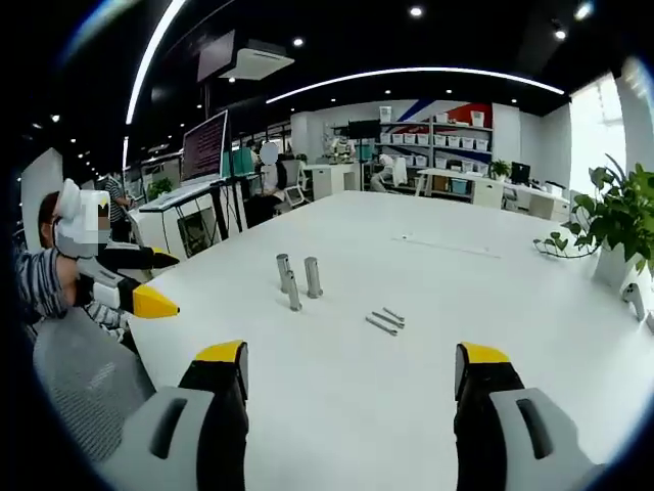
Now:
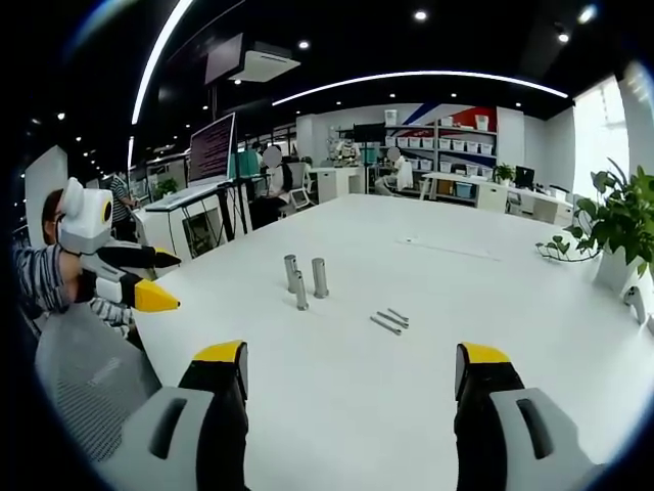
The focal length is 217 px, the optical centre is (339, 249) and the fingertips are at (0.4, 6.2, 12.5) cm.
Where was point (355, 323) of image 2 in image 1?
[350, 324]
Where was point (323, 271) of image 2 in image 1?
[316, 270]
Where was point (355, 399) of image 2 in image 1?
[350, 401]
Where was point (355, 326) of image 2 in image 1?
[350, 327]
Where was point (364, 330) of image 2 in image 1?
[359, 331]
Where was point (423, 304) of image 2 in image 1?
[418, 302]
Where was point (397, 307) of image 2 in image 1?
[393, 307]
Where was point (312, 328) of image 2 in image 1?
[306, 329]
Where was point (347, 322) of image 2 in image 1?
[342, 323]
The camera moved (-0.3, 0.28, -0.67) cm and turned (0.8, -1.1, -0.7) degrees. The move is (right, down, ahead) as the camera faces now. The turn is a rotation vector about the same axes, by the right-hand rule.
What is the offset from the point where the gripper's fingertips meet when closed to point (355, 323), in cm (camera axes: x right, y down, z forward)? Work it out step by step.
Match in image 1: (350, 324)
Lens distortion: small
Corrected for the turn = (350, 324) rotated by (-0.8, 1.1, 0.7) degrees = (353, 328)
Shift in y = 328 - 323 = 5 px, too small to triangulate
Depth: about 29.0 cm
Right of the camera: about 2.1 cm
Down from the camera: about 10.3 cm
From the fingertips = (right, down, depth) - fingertips = (2.1, 10.3, 29.0) - (0.4, 6.2, 12.5) = (1.7, 4.1, 16.5) cm
Between the fingers? no
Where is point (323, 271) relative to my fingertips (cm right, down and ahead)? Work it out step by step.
Match in image 1: (316, 270)
Lens distortion: small
Corrected for the turn = (316, 270) rotated by (-0.8, 1.1, 0.7) degrees = (320, 273)
Shift in x = 320 - 323 = -3 px, too small to triangulate
Depth: about 33.5 cm
Right of the camera = (x - centre x) * depth / focal length = (323 - 339) * 33.5 / 217 = -2.5 cm
Down from the camera = (y - centre y) * depth / focal length = (271 - 249) * 33.5 / 217 = 3.4 cm
From the fingertips = (right, down, depth) - fingertips = (-2.5, 3.4, 33.5) - (0.4, 6.2, 12.5) = (-2.9, -2.8, 21.0) cm
Between the fingers? no
